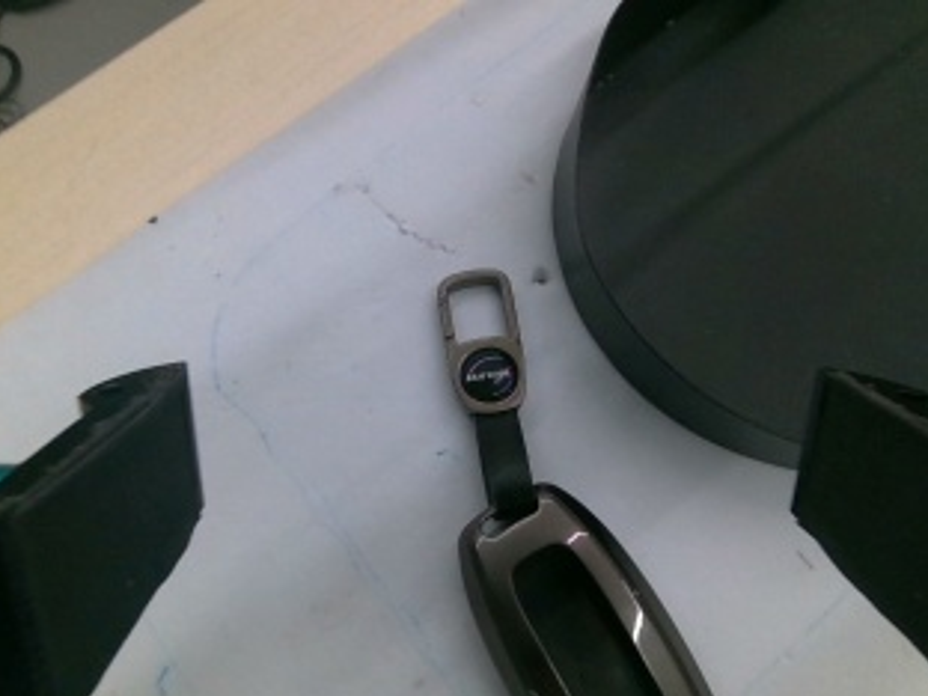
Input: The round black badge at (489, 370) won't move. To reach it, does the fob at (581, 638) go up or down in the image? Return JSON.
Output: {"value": "up"}
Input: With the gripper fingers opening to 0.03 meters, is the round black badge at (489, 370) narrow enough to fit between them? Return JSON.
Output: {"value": true}
